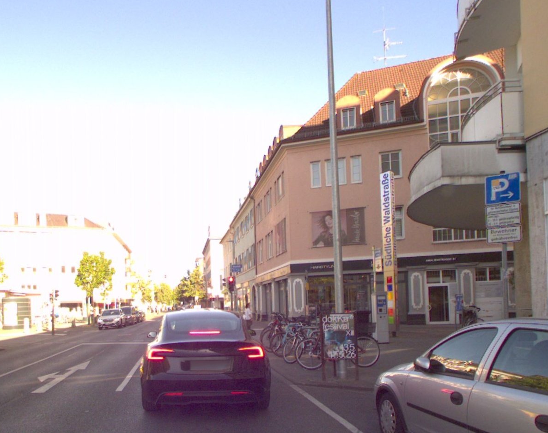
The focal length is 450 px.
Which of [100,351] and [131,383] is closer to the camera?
[131,383]

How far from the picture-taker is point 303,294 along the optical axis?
90.5 feet

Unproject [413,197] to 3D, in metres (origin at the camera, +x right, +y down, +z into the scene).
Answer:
(2.97, -0.33, 11.22)

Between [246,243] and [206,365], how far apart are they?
40.2 meters

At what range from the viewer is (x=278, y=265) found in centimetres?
3152

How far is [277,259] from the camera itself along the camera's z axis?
31.8 meters

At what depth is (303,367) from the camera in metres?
10.1

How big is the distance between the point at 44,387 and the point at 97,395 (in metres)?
1.55

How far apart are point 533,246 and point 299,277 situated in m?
18.6

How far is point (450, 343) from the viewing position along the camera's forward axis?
413 cm

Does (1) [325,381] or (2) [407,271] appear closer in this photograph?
(1) [325,381]

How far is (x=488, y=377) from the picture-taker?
138 inches

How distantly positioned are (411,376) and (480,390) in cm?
104

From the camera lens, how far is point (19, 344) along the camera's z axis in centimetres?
1890

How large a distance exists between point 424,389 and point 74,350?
14042 millimetres

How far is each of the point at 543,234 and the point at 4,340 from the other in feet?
77.0

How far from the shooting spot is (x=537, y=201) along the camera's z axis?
9.74 m

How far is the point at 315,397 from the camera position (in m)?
7.05

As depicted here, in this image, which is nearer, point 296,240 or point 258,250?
point 296,240

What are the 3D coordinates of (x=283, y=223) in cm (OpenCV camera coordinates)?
(35, 56, 2998)

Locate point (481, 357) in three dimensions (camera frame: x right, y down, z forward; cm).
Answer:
(150, 105, 358)

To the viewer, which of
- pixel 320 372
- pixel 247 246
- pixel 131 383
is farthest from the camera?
pixel 247 246

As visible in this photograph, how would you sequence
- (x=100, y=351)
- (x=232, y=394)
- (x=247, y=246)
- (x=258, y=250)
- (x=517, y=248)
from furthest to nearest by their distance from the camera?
1. (x=247, y=246)
2. (x=258, y=250)
3. (x=100, y=351)
4. (x=517, y=248)
5. (x=232, y=394)
